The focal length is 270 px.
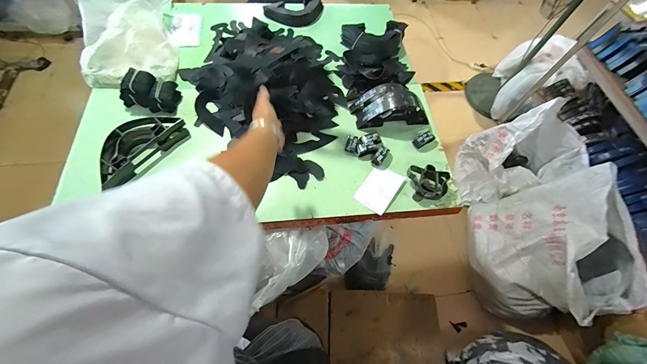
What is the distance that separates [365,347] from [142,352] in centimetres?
127.9

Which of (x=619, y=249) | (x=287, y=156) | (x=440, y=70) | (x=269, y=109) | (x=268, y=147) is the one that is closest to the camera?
(x=268, y=147)

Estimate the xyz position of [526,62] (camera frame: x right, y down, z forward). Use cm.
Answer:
(131.3, -77.4, 177.3)

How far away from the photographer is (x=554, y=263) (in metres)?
1.17

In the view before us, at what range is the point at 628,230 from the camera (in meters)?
1.09

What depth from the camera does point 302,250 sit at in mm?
794

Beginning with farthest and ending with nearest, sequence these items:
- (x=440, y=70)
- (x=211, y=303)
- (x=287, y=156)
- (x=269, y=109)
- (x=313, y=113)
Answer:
(x=440, y=70), (x=313, y=113), (x=287, y=156), (x=269, y=109), (x=211, y=303)

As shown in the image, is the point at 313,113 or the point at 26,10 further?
the point at 26,10

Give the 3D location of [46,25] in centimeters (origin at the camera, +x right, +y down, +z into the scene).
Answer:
(-173.9, -98.3, 172.2)

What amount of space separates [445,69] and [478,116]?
20.18 inches

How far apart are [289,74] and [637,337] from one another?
5.035 ft

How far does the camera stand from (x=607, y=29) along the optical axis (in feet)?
3.86

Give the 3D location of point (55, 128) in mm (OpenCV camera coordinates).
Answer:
(-1852, -367, 1892)

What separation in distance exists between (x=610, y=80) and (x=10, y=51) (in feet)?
10.69

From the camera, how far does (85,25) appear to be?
95.8 cm

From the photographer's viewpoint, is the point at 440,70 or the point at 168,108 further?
the point at 440,70

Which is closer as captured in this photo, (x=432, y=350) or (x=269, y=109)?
(x=269, y=109)

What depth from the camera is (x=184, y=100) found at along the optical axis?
94.3cm

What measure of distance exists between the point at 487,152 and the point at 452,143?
377 millimetres

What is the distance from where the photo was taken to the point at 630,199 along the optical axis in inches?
47.34

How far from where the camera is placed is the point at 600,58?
3.980 ft

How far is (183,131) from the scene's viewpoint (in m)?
0.87

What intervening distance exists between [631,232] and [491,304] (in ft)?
2.16
